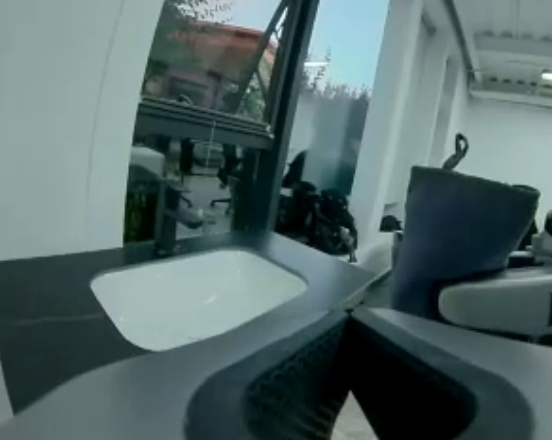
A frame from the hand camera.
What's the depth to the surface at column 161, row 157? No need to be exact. 1.3 metres
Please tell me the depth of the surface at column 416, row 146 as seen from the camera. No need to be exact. 2.6 metres
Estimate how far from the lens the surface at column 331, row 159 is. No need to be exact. 2.1 metres
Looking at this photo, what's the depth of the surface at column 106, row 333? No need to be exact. 0.5 metres
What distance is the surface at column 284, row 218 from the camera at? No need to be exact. 2.0 metres
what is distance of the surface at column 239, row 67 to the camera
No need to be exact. 1.2 metres
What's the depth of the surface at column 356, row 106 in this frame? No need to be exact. 2.0 metres
